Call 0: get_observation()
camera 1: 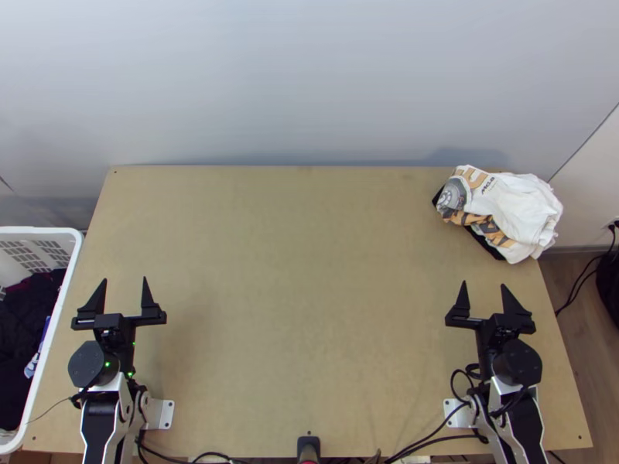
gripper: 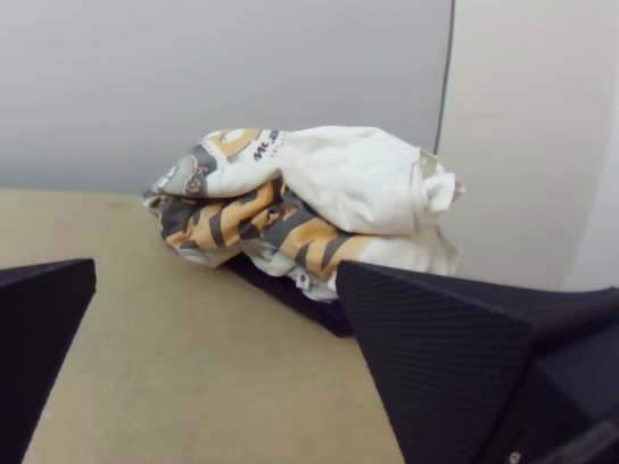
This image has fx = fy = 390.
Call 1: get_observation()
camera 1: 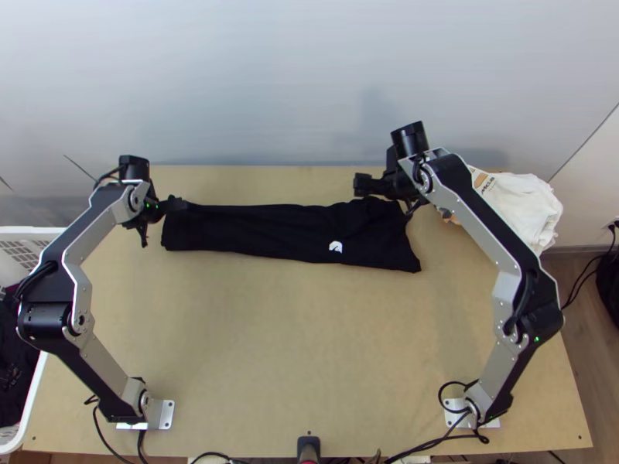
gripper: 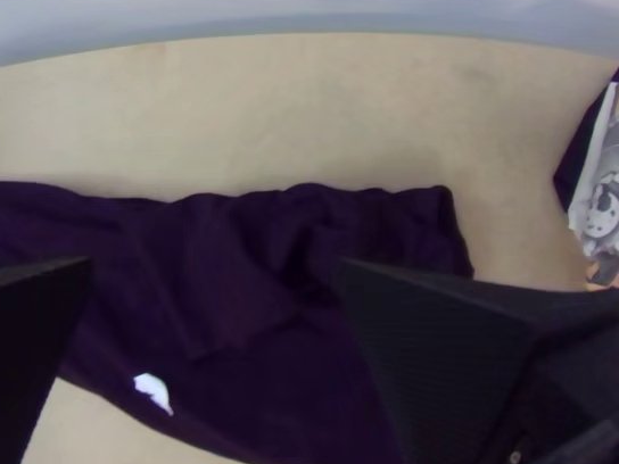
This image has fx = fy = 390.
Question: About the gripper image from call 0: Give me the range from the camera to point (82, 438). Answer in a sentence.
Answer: The photo places point (82, 438) at a depth of 6.9 in.

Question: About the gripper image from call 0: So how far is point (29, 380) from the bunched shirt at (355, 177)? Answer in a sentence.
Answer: The 3D distance between point (29, 380) and the bunched shirt at (355, 177) comes to 11.0 in.

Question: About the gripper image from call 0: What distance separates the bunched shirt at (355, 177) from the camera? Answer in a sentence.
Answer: The bunched shirt at (355, 177) has a depth from the camera of 12.3 in.

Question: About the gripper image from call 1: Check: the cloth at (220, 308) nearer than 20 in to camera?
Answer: yes

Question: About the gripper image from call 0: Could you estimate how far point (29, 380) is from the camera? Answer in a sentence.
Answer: In camera coordinates, point (29, 380) has a depth of 2.5 in.

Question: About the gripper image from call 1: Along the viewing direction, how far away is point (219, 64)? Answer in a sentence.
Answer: The camera sees point (219, 64) at a depth of 12.3 in.

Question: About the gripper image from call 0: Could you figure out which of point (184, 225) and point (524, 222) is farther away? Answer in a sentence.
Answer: Between point (184, 225) and point (524, 222), the object deeper in the scene is point (524, 222).

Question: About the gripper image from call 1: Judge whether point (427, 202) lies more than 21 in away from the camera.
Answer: no

